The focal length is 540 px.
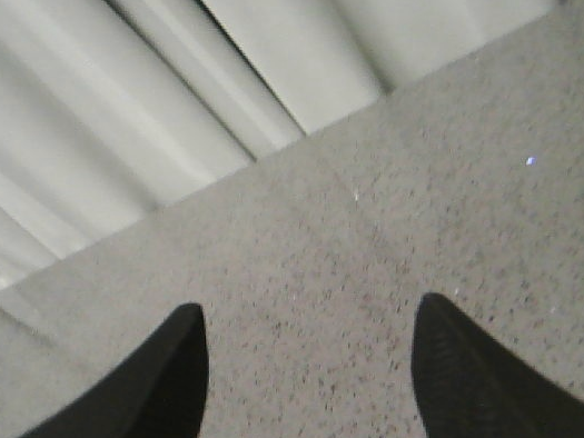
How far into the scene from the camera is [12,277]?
0.862 m

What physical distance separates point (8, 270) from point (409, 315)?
0.732 meters

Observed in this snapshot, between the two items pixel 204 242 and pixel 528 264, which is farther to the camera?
pixel 204 242

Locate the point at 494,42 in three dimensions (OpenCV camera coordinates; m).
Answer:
(0.175, -0.152, 0.460)

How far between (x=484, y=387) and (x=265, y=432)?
0.876ft

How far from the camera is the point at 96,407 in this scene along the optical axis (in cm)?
7.9

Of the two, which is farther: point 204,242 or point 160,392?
point 204,242

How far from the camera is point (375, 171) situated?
441 millimetres

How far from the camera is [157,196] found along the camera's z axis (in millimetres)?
703

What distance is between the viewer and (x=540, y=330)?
0.257 metres

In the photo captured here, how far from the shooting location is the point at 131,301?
0.561m

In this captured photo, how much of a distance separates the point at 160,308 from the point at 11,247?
0.413m

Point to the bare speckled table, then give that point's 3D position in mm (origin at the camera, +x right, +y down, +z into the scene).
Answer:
(452, 203), at (106, -10, 356)

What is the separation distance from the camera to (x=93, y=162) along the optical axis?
2.218ft

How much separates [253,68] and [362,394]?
1.152 ft

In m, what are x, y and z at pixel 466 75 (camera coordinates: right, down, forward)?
(0.148, -0.122, 0.454)

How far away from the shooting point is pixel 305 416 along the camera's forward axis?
1.024ft

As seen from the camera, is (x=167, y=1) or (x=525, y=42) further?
(x=167, y=1)
